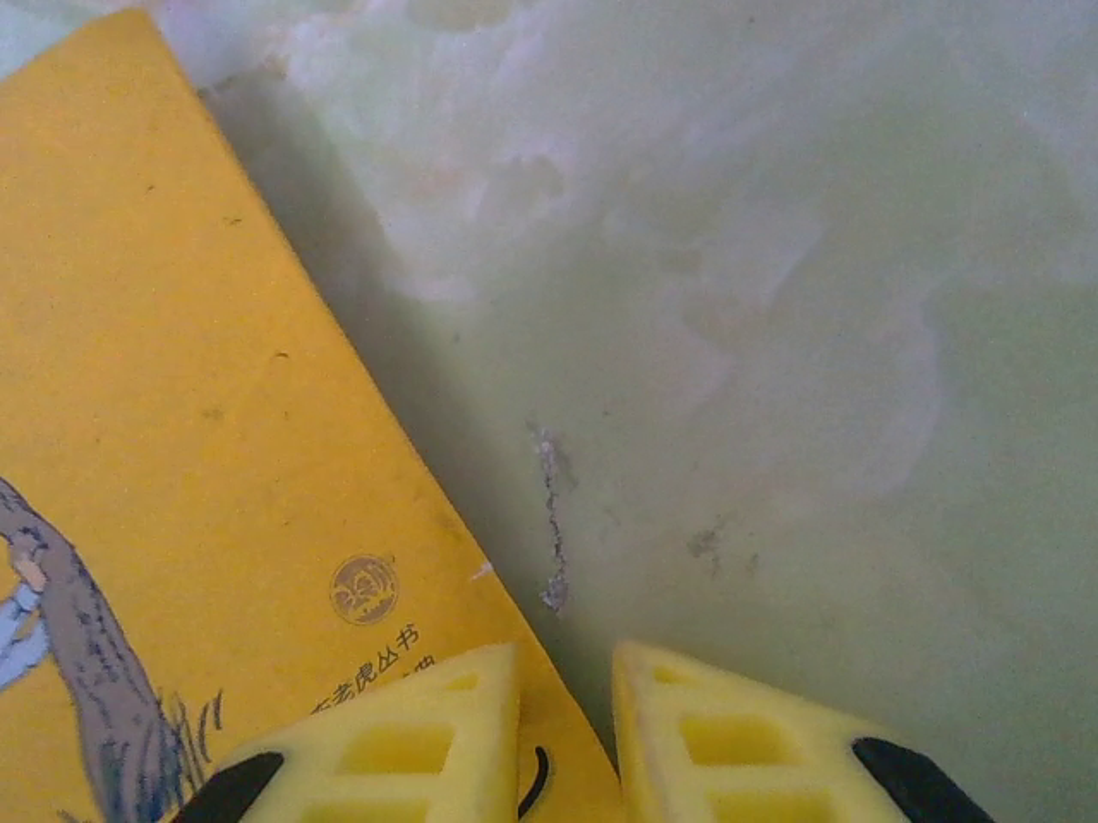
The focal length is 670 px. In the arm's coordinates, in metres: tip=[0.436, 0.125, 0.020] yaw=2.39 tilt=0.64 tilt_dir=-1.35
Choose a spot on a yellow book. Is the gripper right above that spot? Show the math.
Yellow book: at (242, 556)
Spot straight below the gripper: (566, 674)
Offset right in the image ≈ -0.040 m
Offset up in the image ≈ 0.017 m
Image right, in the arm's axes = (cos(yaw), sin(yaw)) = (cos(2.39), sin(2.39)) = (-0.731, 0.683)
Image up, in the arm's axes = (-sin(yaw), cos(yaw)) = (-0.683, -0.731)
Move = offset right * image right + offset up * image up = -0.040 * (-0.731, 0.683) + 0.017 * (-0.683, -0.731) = (0.018, -0.040) m
Goal = tip + move = (0.436, 0.125) + (0.018, -0.040) = (0.454, 0.085) m
Distance to move = sqrt(0.018^2 + (-0.040)^2) = 0.044 m
Lined up (within 0.02 m)? 0.044 >= 0.02, so no
